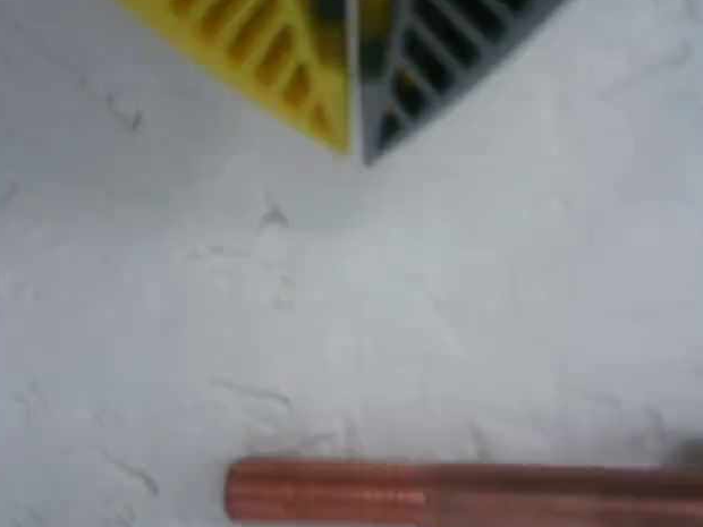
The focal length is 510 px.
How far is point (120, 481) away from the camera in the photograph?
14.8 centimetres

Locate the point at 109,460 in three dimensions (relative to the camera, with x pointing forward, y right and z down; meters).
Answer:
(0.149, -0.070, 0.057)

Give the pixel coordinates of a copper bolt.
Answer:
(464, 495)

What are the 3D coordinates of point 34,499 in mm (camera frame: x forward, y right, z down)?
(147, -91, 68)

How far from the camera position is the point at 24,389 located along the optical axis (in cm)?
15.4

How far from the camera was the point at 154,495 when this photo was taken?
0.482 ft

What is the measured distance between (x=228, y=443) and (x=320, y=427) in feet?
0.089

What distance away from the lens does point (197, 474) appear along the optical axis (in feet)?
0.486

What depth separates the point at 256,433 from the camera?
15.0 cm

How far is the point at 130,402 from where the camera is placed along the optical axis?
0.501 feet

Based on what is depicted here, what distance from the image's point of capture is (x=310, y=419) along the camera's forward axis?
0.496 feet

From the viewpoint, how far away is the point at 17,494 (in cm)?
14.7
